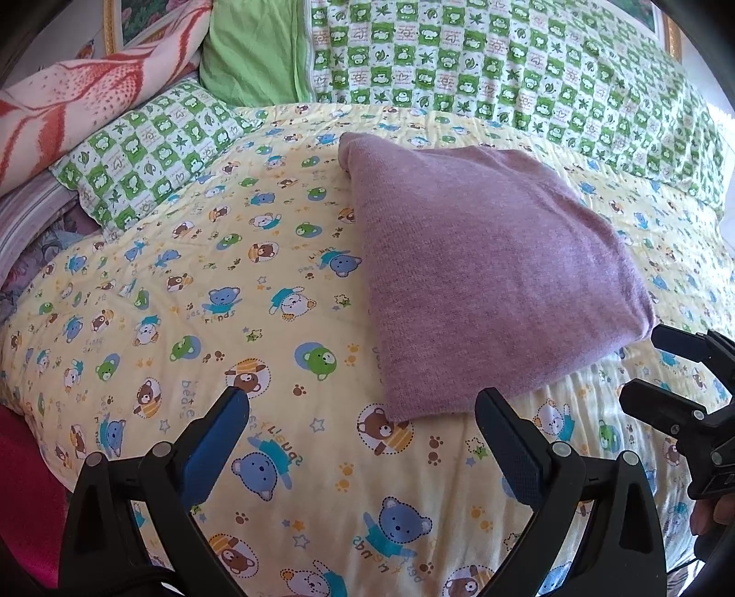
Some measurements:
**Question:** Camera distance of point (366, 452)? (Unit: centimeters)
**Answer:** 14.8

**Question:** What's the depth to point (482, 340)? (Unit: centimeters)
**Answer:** 15.6

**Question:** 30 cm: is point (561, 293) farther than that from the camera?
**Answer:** no

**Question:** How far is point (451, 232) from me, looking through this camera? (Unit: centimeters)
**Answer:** 18.3

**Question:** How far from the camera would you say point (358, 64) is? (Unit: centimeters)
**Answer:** 40.4

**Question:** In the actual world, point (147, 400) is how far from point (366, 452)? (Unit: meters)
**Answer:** 0.168

